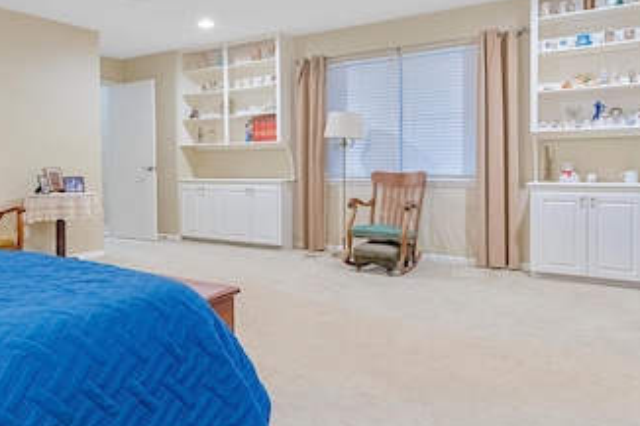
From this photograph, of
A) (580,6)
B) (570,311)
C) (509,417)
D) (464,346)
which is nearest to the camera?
(509,417)

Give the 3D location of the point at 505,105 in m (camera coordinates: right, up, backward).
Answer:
(1.68, 1.02, -5.29)

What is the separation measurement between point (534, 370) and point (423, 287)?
1.76 metres

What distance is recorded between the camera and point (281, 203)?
20.9ft

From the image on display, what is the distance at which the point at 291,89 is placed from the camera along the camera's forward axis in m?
6.42

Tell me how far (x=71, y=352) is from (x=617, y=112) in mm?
4957

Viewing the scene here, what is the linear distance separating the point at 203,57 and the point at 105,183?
91.1 inches

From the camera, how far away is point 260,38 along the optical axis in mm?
6381

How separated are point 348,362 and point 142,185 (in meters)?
5.08

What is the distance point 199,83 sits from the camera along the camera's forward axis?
7.09 meters

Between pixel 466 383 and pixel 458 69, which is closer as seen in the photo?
pixel 466 383

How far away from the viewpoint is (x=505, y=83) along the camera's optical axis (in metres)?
5.28

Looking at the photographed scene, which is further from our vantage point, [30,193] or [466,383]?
[30,193]

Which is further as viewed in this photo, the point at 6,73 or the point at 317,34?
the point at 317,34

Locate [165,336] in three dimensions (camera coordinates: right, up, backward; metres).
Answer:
(-0.39, -0.31, -1.34)

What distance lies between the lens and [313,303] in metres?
4.06

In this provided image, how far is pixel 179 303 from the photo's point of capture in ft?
4.70

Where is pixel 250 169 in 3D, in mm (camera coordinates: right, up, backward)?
(-931, 562, -6912)

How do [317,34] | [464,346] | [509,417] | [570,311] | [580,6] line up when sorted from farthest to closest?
1. [317,34]
2. [580,6]
3. [570,311]
4. [464,346]
5. [509,417]

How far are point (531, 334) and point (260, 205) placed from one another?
12.0 ft

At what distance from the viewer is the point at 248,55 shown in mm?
6553

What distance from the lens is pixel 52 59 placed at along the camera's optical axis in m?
5.12

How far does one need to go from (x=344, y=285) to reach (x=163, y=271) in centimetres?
166
